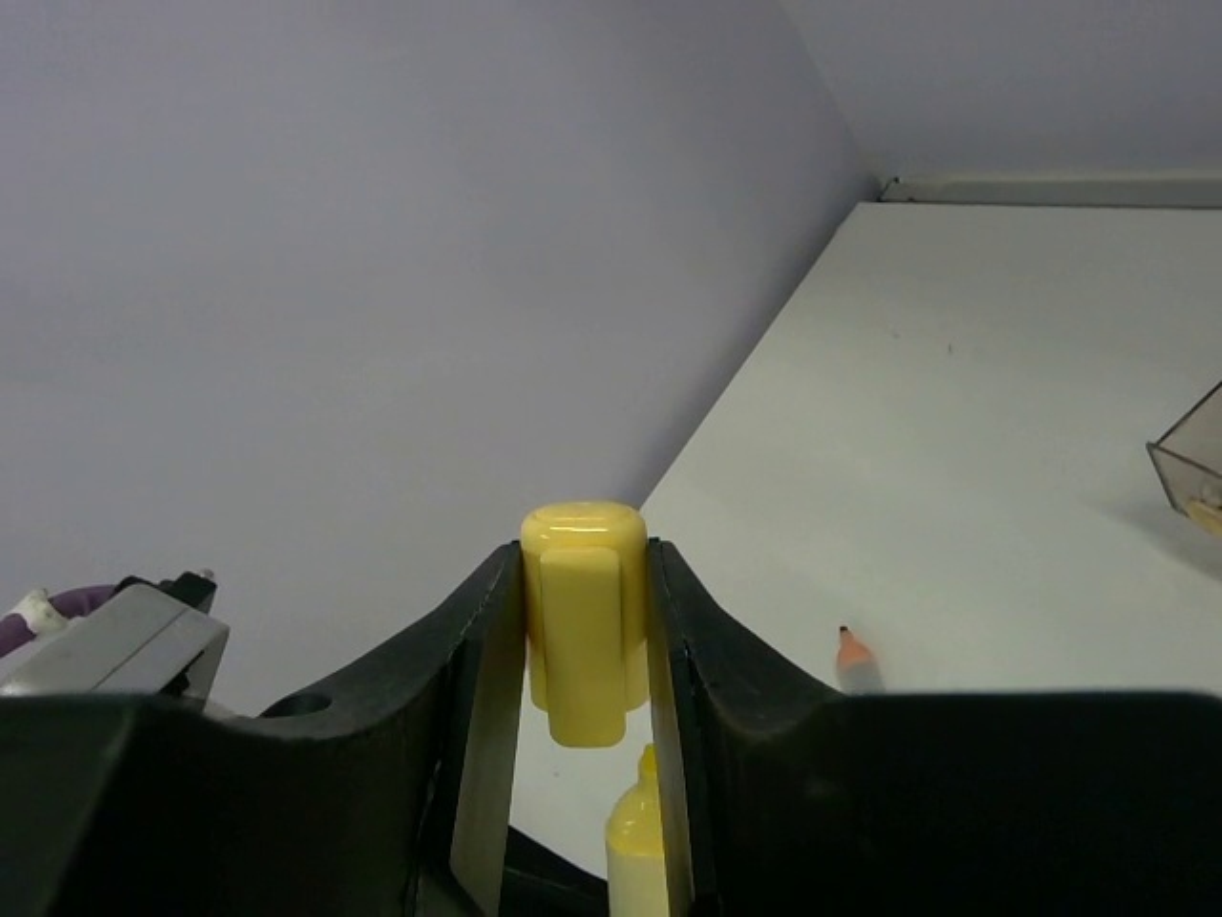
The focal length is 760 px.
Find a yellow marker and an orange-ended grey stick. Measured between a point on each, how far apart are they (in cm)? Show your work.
Yellow marker: at (583, 549), depth: about 13.5 cm
Orange-ended grey stick: at (860, 673), depth: about 45.9 cm
Gap in the image plane: about 19.2 cm
Depth gap = 45.9 - 13.5 = 32.4 cm
Distance = sqrt(gap in the image plane^2 + depth gap^2) = sqrt(19.2^2 + 32.4^2) = 37.7 cm
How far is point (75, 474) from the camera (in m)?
0.47
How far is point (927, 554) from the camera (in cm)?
47.6
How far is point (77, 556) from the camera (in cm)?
48.5
